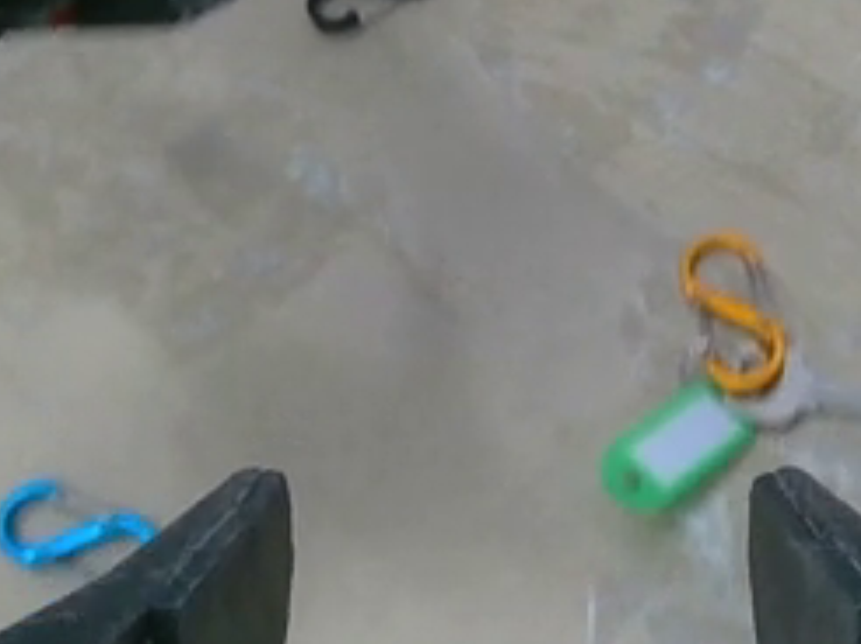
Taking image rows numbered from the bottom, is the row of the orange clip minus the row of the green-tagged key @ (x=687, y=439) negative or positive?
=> positive
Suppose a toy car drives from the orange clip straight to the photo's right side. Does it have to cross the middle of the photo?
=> no
